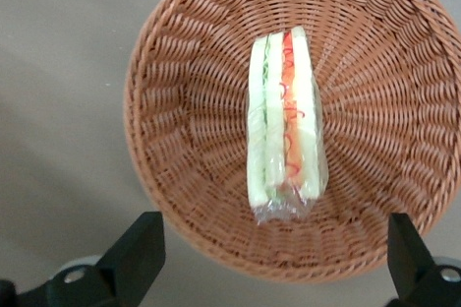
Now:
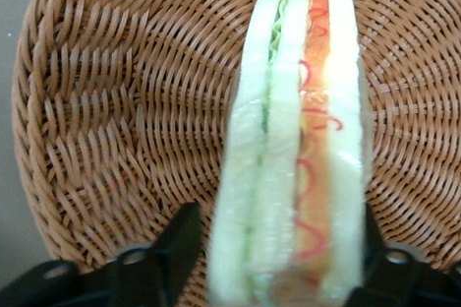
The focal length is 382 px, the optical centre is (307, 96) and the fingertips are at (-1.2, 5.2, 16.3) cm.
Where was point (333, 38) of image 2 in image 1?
[296, 68]
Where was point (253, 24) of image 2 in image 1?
[251, 63]
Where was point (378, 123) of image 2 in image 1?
[336, 110]
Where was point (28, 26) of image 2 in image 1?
[128, 81]
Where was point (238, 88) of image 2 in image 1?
[249, 102]
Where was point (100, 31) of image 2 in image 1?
[165, 78]
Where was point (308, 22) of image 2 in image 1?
[282, 58]
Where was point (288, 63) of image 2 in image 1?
[273, 85]
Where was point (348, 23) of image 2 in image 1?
[304, 57]
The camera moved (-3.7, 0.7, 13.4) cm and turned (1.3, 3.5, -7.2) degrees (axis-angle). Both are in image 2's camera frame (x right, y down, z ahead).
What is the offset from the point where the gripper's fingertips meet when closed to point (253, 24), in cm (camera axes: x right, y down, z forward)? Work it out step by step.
In image 1: (251, 63)
Lens distortion: small
Without the rotation = (251, 63) rotated by (-1.3, -3.5, 7.2) degrees = (231, 63)
Disparity in y = 63 - 24 = 39 px
Pixels from centre = 63 - 96 = -33 px
Depth = (focal length * move down - pixels from centre * move ahead) / disparity = (382 * 0.7 - (-33) * 13.4) / 39 = (267.4 - (-442.2)) / 39 = 709.6 / 39 = 18.2 cm
Right of the camera = (x - centre x) * depth / focal length = (253 - 307) * 18.2 / 382 = -2.6 cm
Down from the camera = (y - centre y) * depth / focal length = (24 - 96) * 18.2 / 382 = -3.4 cm
From the fingertips = (right, down, depth) - fingertips = (-2.6, -3.4, 18.2) - (-1.2, 5.2, 16.3) = (-1.4, -8.6, 1.9) cm
If I closed now, would that point be between the fingertips? no
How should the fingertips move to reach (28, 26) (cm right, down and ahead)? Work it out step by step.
In image 1: (128, 81)
Lens distortion: small
Without the rotation = (128, 81) rotated by (-1.3, -3.5, 7.2) degrees = (102, 65)
Disparity in x = 102 - 28 = 74 px
Pixels from centre = 102 - 307 = -205 px
Depth = (focal length * move right - pixels from centre * move ahead) / disparity = (382 * (-3.7) - (-205) * 13.4) / 74 = (-1413.4 - (-2747)) / 74 = 1333.6 / 74 = 18.0 cm
Right of the camera ≈ -13.3 cm
Down from the camera ≈ -3.4 cm
From the fingertips = (right, down, depth) - fingertips = (-13.3, -3.4, 18.0) - (-1.2, 5.2, 16.3) = (-12.1, -8.6, 1.7) cm
If I closed now, would that point be between the fingertips? no
